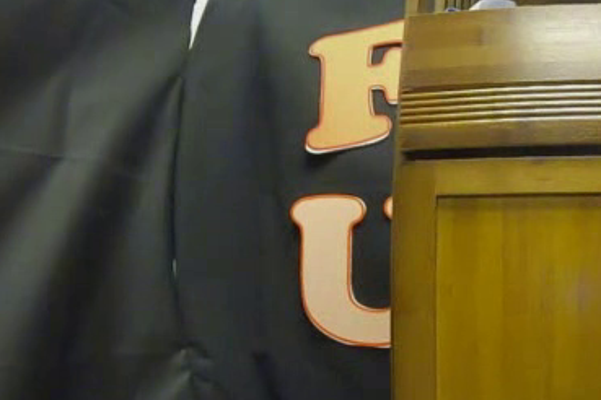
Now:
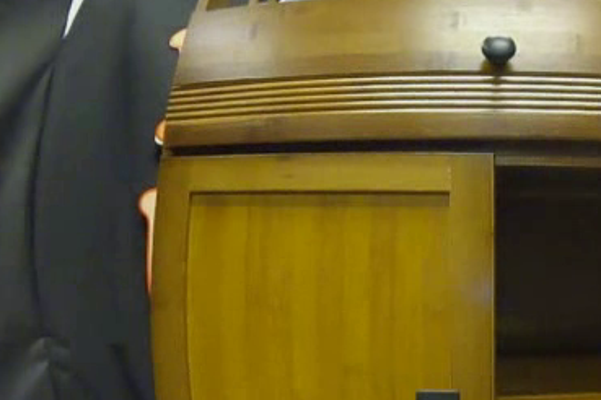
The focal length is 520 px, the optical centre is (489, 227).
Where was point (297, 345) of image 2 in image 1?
[558, 344]
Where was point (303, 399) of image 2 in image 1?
[561, 396]
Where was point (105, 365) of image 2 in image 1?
[249, 373]
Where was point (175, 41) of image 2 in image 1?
[320, 50]
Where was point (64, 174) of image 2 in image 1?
[205, 184]
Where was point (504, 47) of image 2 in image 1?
out of view
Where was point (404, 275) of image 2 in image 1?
out of view
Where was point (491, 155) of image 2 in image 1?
out of view
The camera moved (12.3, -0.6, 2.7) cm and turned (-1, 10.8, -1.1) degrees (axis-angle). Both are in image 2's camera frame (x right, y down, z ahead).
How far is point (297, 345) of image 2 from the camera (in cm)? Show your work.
Match in image 1: (558, 344)
Lens distortion: too large to triangulate
Depth by eye ≈ 36.7 cm
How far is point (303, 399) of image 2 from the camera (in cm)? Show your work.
Match in image 1: (561, 396)
Lens distortion: too large to triangulate
Depth by eye ≈ 36.2 cm
